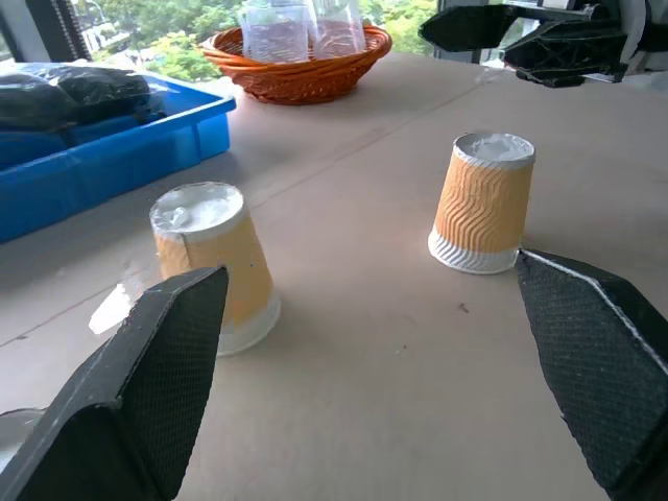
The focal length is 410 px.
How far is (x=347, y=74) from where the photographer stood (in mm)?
590

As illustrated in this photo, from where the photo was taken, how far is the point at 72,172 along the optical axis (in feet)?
1.17

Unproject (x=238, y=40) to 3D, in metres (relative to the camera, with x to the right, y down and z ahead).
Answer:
(-0.157, -0.345, 0.648)

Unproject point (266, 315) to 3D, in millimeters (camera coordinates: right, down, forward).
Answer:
(-43, 37, 252)

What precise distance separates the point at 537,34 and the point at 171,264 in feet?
0.85

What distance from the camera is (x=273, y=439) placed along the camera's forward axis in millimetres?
198

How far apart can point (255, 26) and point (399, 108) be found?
23.3cm

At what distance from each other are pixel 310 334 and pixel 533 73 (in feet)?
0.74

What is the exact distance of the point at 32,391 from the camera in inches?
8.86

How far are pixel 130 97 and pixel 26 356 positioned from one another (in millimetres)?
326

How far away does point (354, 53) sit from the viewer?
631 mm

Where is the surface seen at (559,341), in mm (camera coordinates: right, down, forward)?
(45, 18, 83)

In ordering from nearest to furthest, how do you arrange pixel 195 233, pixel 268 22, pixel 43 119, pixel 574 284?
1. pixel 574 284
2. pixel 195 233
3. pixel 43 119
4. pixel 268 22

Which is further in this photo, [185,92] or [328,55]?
[328,55]

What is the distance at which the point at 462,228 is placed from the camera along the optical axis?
0.950 feet

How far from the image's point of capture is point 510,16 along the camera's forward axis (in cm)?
27.3

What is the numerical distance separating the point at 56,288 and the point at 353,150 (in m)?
0.31

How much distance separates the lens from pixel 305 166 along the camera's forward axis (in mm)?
439

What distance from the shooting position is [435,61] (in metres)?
0.81

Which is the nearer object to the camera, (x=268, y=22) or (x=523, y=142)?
(x=523, y=142)

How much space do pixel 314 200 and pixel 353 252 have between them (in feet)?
0.29

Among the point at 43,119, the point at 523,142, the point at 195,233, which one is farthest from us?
the point at 43,119
